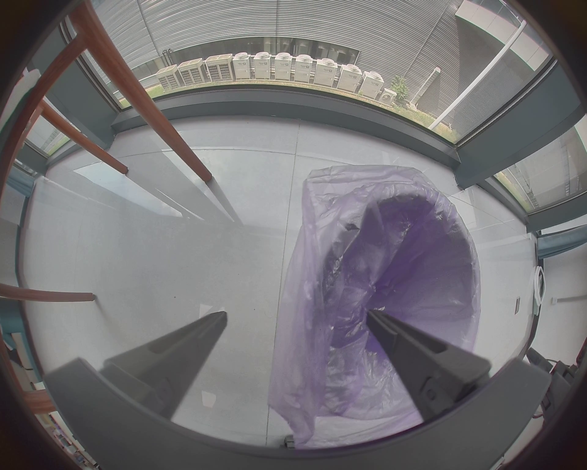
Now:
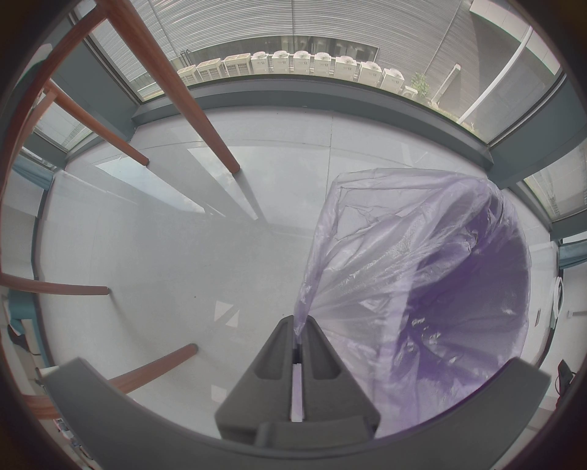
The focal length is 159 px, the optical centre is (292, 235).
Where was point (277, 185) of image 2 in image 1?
[248, 190]
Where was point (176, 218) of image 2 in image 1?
[156, 223]
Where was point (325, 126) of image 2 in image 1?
[294, 134]
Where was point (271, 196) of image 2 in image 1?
[243, 201]
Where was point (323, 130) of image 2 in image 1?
[292, 138]
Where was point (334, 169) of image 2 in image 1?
[302, 174]
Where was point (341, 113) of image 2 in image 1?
[311, 121]
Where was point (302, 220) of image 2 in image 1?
[272, 222]
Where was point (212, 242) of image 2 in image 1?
[190, 245]
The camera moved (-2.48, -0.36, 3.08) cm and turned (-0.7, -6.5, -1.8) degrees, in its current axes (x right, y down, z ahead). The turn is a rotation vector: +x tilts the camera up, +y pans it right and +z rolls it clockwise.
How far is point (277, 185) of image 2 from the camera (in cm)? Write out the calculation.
Same point in image 1: (248, 190)
Lens distortion: small
Corrected for the turn = (248, 190) rotated by (0.7, 6.5, 1.8) degrees = (268, 188)
Shift in x = 268 − 277 = -9 px, too small to triangulate
Depth by eye ≈ 33.3 cm
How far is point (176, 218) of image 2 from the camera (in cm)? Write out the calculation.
Same point in image 1: (156, 223)
Lens distortion: too large to triangulate
Depth by eye ≈ 32.9 cm
